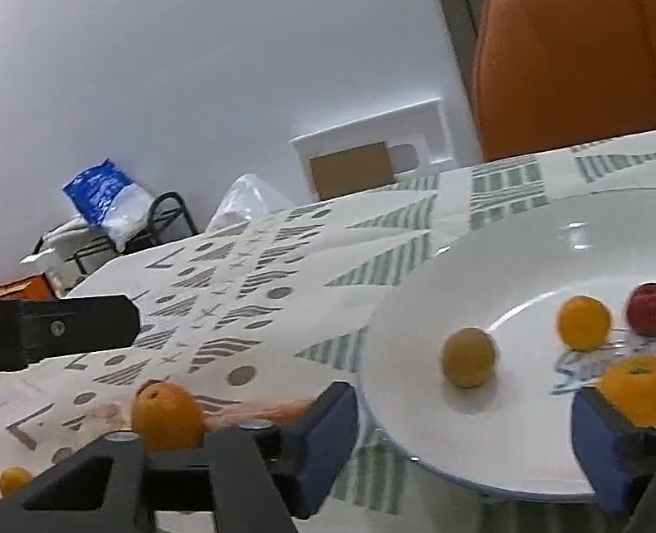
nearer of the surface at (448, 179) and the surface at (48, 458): The surface at (48, 458)
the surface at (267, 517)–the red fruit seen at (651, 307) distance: 22.6 centimeters
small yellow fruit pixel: (583, 322)
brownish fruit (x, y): (466, 356)
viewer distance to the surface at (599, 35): 66.7 centimeters
